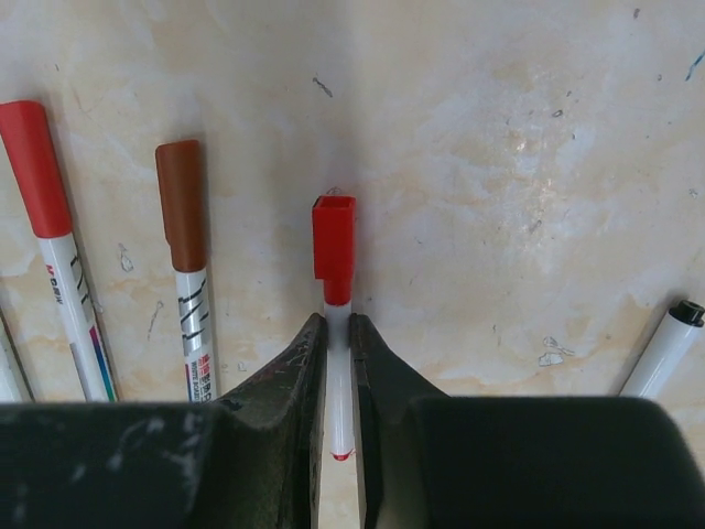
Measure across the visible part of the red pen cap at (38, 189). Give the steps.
Physical span ≈ 4.1 cm
Endpoints: (17, 101), (50, 237)
Span in pixels = √((50 - 17)² + (237 - 101)²) = 140 px
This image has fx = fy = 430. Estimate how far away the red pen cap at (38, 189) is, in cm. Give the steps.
Depth = focal length · physical span / span in pixels = 430 · 4.1 / 140 = 12.6 cm
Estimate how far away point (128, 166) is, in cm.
13.7
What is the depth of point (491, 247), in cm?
13.8
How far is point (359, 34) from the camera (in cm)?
11.7
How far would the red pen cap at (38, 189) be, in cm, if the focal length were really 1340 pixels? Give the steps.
Depth = focal length · physical span / span in pixels = 1340 · 4.1 / 140 = 39.2 cm
